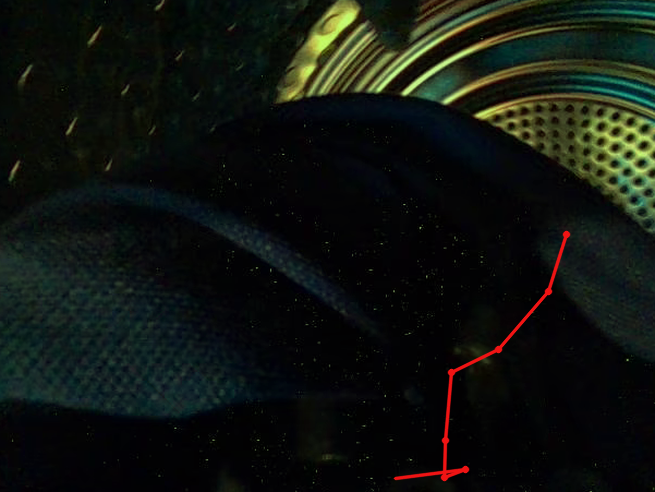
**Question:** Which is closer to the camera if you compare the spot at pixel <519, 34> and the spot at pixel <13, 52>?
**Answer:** the spot at pixel <13, 52>

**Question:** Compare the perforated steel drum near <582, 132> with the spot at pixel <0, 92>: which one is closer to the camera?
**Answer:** the spot at pixel <0, 92>

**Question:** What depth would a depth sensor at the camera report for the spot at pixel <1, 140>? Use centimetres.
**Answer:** 18.6 centimetres

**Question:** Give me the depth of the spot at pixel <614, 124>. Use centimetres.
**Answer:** 42.5 centimetres

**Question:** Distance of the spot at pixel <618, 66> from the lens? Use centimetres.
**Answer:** 39.4 centimetres

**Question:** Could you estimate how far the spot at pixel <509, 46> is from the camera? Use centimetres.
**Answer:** 42.3 centimetres

